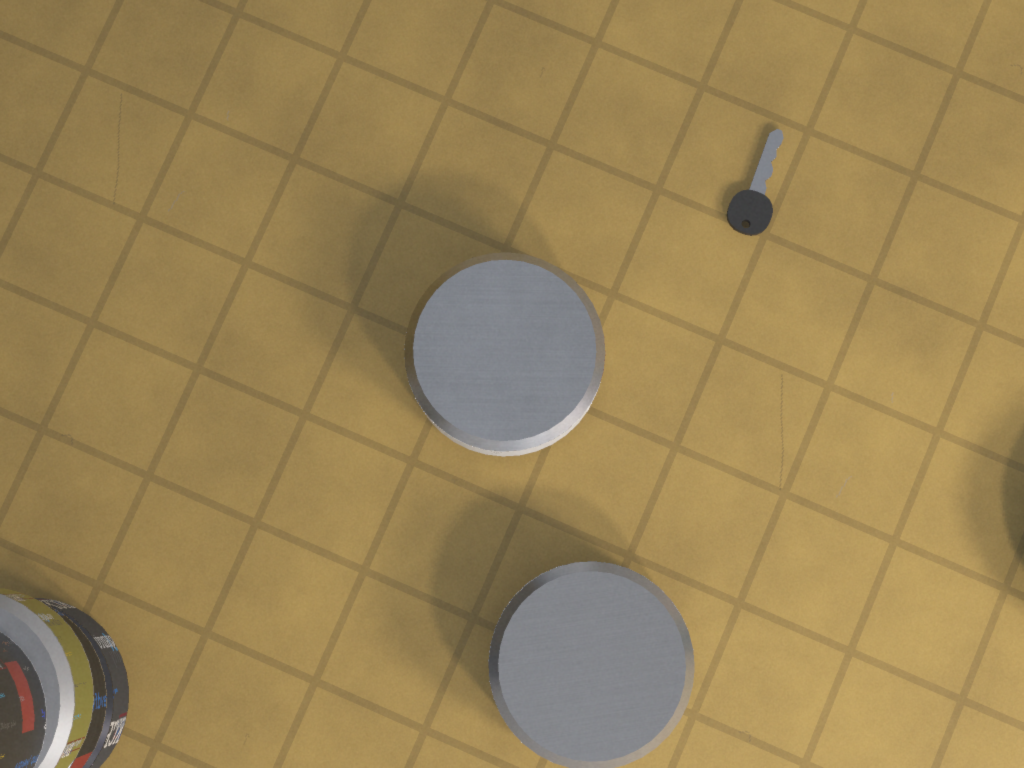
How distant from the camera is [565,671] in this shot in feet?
2.121

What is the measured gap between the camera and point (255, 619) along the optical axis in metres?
0.684

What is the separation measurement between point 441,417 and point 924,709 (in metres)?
0.243

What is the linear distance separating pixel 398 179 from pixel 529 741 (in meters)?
0.253

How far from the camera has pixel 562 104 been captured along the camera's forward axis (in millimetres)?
712

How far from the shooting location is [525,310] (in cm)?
66.5

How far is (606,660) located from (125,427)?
23.4 centimetres

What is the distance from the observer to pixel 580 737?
64.3 centimetres

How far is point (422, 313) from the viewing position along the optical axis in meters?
0.665

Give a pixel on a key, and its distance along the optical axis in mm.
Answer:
[755, 197], 702 mm

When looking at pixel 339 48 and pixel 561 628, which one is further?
pixel 339 48

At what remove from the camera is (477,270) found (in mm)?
667

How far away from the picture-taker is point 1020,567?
0.686 m

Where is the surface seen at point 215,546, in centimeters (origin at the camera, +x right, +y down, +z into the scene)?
(-12.9, 7.1, 68.8)

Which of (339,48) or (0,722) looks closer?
(0,722)

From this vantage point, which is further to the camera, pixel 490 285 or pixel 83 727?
pixel 490 285

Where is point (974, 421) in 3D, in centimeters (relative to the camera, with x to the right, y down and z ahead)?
(20.3, 1.6, 69.4)

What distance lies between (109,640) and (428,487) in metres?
0.151
